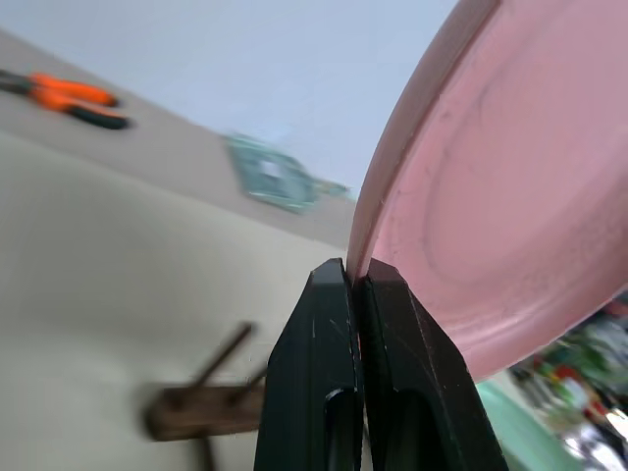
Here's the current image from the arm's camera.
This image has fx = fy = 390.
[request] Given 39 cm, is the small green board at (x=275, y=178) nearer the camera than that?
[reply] nope
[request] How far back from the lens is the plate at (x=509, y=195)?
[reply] 13 cm
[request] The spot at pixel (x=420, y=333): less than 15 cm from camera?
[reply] yep
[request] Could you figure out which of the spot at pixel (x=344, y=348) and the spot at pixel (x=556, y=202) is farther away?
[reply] the spot at pixel (x=556, y=202)
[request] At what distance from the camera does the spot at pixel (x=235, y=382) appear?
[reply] 28 cm
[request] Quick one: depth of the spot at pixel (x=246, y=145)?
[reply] 60 cm
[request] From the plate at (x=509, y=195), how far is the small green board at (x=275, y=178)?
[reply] 45 cm
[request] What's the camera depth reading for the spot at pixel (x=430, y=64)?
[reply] 7 cm
